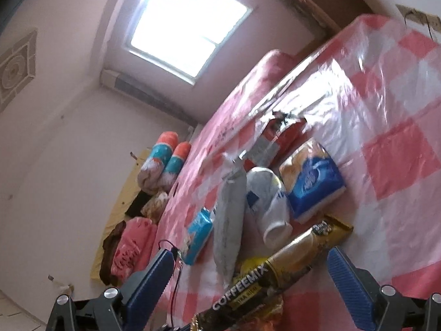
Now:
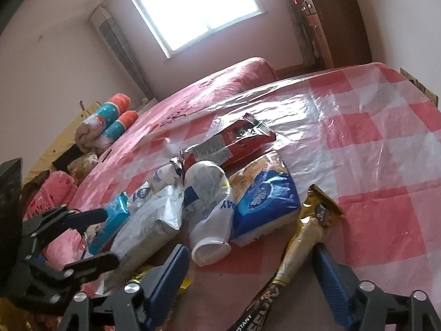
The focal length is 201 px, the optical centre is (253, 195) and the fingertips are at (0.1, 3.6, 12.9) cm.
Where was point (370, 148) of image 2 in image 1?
[376, 97]
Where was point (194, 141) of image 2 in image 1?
[246, 147]
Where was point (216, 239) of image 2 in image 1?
[279, 222]
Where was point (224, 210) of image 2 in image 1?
[280, 200]
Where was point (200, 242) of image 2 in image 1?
[267, 229]
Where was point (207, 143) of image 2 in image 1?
[255, 146]
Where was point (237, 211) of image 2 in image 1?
[293, 196]
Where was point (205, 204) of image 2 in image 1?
[265, 200]
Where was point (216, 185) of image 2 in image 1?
[269, 183]
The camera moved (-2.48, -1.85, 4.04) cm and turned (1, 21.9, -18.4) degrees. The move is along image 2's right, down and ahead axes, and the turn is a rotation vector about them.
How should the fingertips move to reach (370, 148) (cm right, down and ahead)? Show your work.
In image 1: (376, 97)
Lens distortion: too large to triangulate
Depth by eye ≈ 15.4 cm
Right of the camera ≈ 10.6 cm
Down from the camera ≈ -4.2 cm
Offset = (right, down, depth) − fingertips = (10.6, -4.2, 15.4) − (0.1, 3.6, 12.9) = (10.5, -7.8, 2.5) cm
If I closed now, would that point be between the fingertips? no
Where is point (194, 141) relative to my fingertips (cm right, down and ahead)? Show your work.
In image 1: (246, 147)
Lens distortion: too large to triangulate
Depth by eye ≈ 30.5 cm
Right of the camera ≈ -9.5 cm
Down from the camera ≈ -8.7 cm
Offset = (right, down, depth) − fingertips = (-9.5, -8.7, 30.5) − (0.1, 3.6, 12.9) = (-9.6, -12.3, 17.6) cm
If I closed now, would that point be between the fingertips? no
